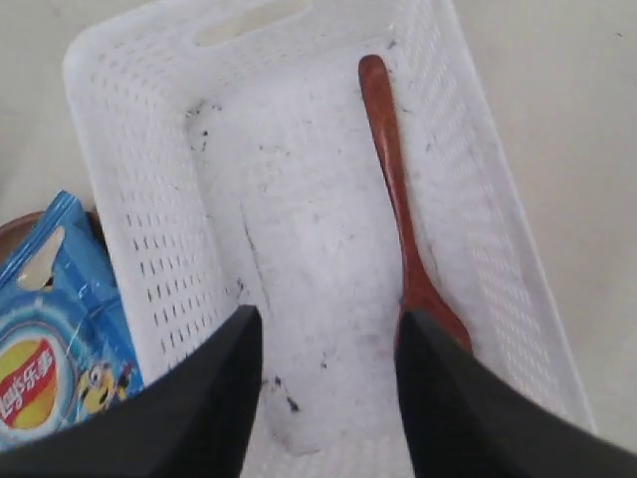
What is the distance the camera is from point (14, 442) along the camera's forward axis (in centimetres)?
23.1

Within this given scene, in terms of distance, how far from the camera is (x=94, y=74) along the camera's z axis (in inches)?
7.48

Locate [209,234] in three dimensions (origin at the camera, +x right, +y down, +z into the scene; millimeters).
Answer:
(-59, 8, 266)

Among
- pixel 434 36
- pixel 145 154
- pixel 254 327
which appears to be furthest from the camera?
pixel 145 154

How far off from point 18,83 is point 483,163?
264mm

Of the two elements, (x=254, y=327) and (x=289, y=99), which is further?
(x=289, y=99)

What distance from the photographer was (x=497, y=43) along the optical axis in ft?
0.809

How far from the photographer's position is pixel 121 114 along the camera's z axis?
8.37 inches

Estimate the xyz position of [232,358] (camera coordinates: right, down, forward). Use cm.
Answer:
(-1.5, 2.5, 8.9)

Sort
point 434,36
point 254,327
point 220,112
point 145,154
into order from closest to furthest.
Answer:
1. point 254,327
2. point 434,36
3. point 145,154
4. point 220,112

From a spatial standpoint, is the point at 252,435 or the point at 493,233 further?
the point at 252,435

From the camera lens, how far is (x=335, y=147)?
0.853ft

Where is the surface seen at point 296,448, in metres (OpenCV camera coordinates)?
(-0.011, 0.119, 0.257)

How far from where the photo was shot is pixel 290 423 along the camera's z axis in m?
0.261

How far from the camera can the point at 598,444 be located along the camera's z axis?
2.53 inches

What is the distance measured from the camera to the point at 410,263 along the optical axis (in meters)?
0.246

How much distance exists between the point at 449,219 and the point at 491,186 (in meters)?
0.075

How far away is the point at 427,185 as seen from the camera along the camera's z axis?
0.819 ft

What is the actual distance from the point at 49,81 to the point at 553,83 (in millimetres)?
272

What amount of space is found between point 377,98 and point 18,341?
21.0cm

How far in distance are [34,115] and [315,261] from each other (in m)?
0.182

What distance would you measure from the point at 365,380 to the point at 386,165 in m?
0.111

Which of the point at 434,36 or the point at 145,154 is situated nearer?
the point at 434,36
